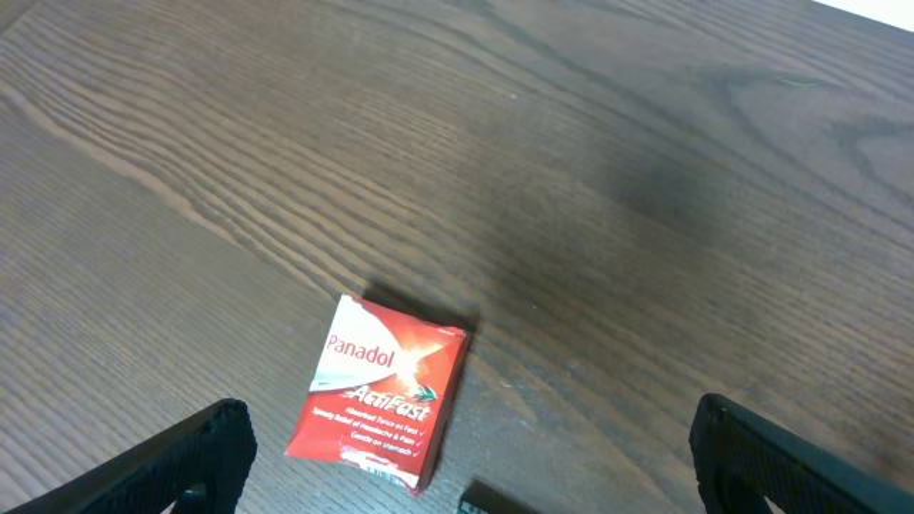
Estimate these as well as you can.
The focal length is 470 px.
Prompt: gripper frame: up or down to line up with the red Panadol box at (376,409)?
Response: down

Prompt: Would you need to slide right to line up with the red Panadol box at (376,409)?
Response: no

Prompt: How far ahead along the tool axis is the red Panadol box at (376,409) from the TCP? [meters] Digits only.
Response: 0.101

